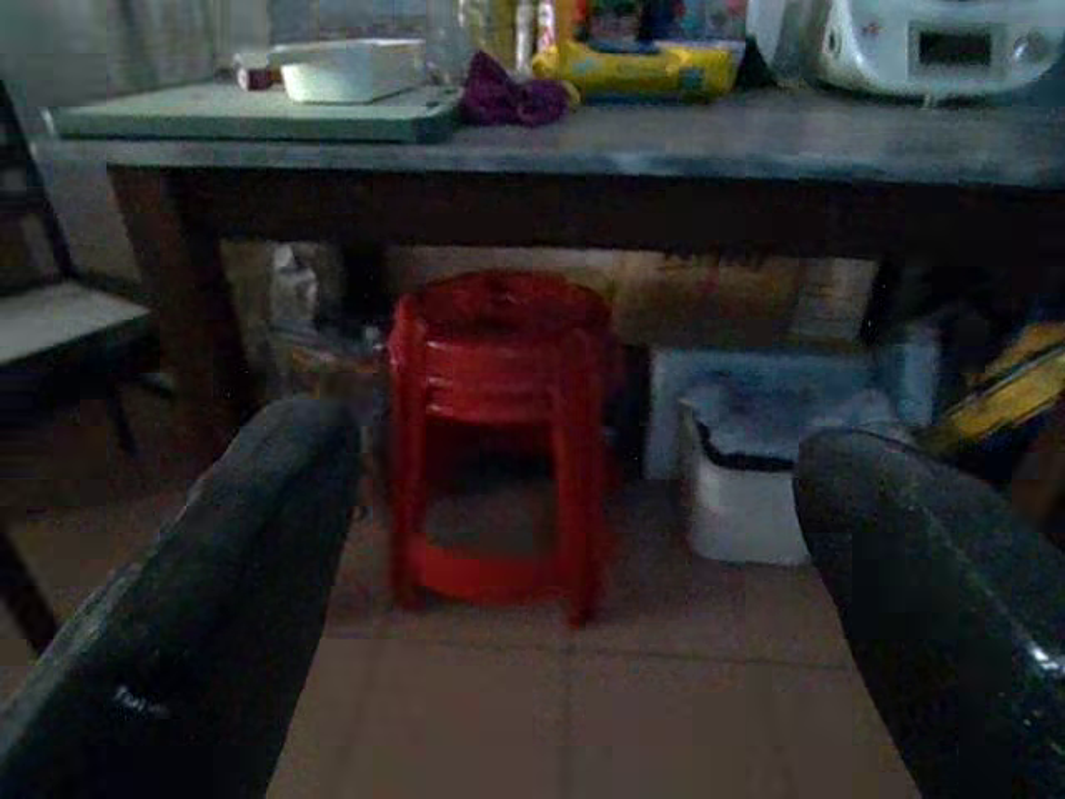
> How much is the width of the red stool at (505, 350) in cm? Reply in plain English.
It's about 29.0 centimetres across.
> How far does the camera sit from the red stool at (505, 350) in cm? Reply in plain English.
About 83.8 centimetres from the camera.
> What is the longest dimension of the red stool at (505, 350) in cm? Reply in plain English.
Looks like 47.7 centimetres.
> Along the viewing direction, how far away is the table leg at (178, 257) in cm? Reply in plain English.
Depth: 67.9 centimetres.
